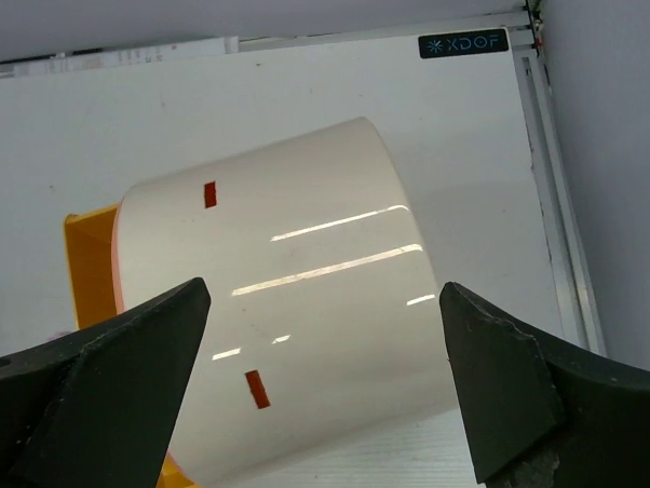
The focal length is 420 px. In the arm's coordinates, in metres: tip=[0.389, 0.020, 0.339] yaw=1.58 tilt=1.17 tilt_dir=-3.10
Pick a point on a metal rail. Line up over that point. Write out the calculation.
Metal rail: pixel (552, 193)
Where the gripper would land: (341, 313)
Offset right in the picture ≈ 0.229 m
Offset up in the picture ≈ 0.169 m
Picture right, in the arm's axes = (cos(yaw), sin(yaw)) = (cos(1.58), sin(1.58)) = (-0.009, 1.000)
Picture up, in the arm's axes = (-sin(yaw), cos(yaw)) = (-1.000, -0.009)
Move = offset right × picture right + offset up × picture up = 0.229 × (-0.009, 1.000) + 0.169 × (-1.000, -0.009) = (-0.171, 0.227) m
Target = tip + move = (0.389, 0.020) + (-0.171, 0.227) = (0.218, 0.247) m
Distance to move = √((-0.171)² + 0.227²) = 0.284 m
Already lined up (within 0.02 m)? 0.284 ≥ 0.02, so no
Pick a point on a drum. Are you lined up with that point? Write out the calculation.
Drum: pixel (287, 323)
Where the gripper would land: (341, 313)
Offset right in the picture ≈ -0.027 m
Offset up in the picture ≈ -0.006 m
Picture right, in the arm's axes = (cos(yaw), sin(yaw)) = (cos(1.58), sin(1.58)) = (-0.009, 1.000)
Picture up, in the arm's axes = (-sin(yaw), cos(yaw)) = (-1.000, -0.009)
Move = offset right × picture right + offset up × picture up = -0.027 × (-0.009, 1.000) + (-0.006) × (-1.000, -0.009) = (0.006, -0.027) m
Target = tip + move = (0.389, 0.020) + (0.006, -0.027) = (0.395, -0.007) m
Distance to move = √(0.006² + (-0.027)²) = 0.028 m
Lined up (within 0.02 m)? 0.028 ≥ 0.02, so no
